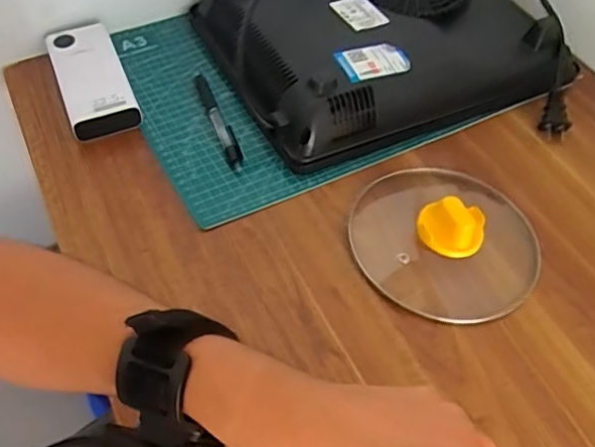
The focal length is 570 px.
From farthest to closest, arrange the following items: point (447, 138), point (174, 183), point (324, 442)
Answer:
point (447, 138) → point (174, 183) → point (324, 442)

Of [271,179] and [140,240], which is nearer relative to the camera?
[140,240]

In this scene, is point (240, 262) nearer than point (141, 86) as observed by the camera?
Yes

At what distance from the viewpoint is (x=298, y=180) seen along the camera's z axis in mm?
540

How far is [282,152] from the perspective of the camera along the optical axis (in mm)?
543

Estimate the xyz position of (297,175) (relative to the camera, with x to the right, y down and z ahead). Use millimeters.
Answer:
(-1, -44, 542)

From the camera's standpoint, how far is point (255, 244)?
0.49 m

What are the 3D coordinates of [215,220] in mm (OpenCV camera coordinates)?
(-73, -2, 505)

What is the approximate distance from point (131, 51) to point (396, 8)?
0.954 ft

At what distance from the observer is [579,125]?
0.62 meters

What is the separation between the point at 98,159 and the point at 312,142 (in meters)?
0.21

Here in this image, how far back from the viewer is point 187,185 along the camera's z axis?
0.53 metres

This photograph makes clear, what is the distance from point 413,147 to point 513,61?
147 millimetres

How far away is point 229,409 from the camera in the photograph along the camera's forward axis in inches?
8.70

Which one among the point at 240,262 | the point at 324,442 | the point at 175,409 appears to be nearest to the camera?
the point at 324,442

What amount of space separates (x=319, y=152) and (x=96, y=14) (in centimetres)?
31.3

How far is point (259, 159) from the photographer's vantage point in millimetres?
556

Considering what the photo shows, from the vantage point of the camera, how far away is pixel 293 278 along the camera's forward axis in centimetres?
47.5

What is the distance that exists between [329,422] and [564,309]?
14.04 inches

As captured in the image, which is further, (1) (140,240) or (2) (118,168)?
(2) (118,168)

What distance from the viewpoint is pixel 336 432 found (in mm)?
215

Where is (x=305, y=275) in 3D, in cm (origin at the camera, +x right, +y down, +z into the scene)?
(0.6, 4.4, 47.9)
